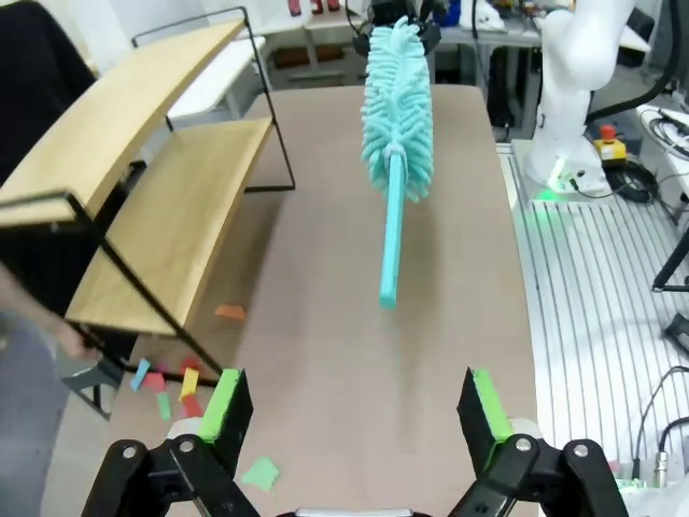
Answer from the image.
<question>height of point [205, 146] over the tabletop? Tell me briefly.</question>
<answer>It's 161 millimeters up.</answer>
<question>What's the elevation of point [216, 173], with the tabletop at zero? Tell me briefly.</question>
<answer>It's 162 millimeters up.</answer>
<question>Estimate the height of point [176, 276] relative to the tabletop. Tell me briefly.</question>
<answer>It's 161 millimeters up.</answer>
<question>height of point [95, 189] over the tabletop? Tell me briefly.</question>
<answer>Its height is 339 millimeters.</answer>
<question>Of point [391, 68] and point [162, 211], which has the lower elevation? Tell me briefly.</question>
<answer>It's point [162, 211].</answer>
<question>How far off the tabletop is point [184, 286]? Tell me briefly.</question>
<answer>It's 162 millimeters up.</answer>
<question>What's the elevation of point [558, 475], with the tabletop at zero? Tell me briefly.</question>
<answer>Its height is 375 millimeters.</answer>
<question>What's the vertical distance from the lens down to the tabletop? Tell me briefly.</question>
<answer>The camera is at 478 millimeters.</answer>
